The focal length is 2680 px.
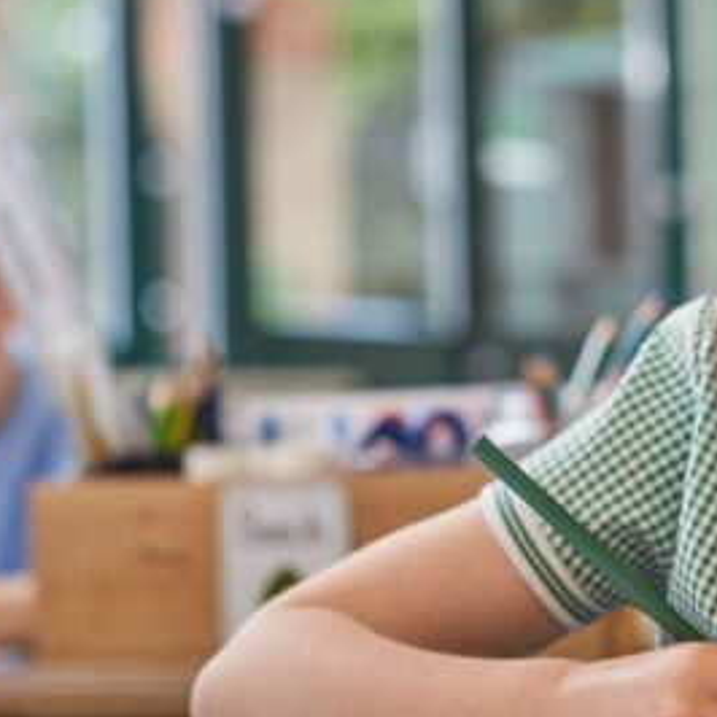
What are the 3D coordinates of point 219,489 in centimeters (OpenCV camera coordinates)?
(-11, 10, 207)

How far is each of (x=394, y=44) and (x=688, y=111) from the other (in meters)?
1.21

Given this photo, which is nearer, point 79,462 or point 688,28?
point 79,462

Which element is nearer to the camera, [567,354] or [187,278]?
[187,278]

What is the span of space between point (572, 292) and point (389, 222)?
784 millimetres

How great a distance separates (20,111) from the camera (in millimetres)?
4689

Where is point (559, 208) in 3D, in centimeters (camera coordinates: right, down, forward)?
(47, -35, 641)

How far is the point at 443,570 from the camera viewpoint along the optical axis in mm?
1202

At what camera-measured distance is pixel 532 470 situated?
122cm

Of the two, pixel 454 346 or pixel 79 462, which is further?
pixel 454 346

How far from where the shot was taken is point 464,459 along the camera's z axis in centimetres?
209

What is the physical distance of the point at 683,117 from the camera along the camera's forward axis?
6.73m

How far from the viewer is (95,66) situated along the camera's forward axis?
16.2ft

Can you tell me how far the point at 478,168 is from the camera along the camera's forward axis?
5.92m

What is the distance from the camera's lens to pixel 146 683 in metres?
1.85

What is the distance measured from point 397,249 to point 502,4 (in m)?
0.68

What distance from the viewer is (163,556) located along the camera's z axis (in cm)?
210

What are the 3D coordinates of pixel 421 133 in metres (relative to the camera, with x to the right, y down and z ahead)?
(0.14, -0.49, 5.89)

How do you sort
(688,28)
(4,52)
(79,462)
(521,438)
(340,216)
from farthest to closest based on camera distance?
(688,28)
(340,216)
(4,52)
(79,462)
(521,438)

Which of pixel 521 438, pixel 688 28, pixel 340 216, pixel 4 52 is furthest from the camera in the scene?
pixel 688 28

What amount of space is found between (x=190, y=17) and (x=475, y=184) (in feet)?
3.48

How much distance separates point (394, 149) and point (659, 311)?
155 inches

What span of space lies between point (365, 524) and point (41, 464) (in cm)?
65
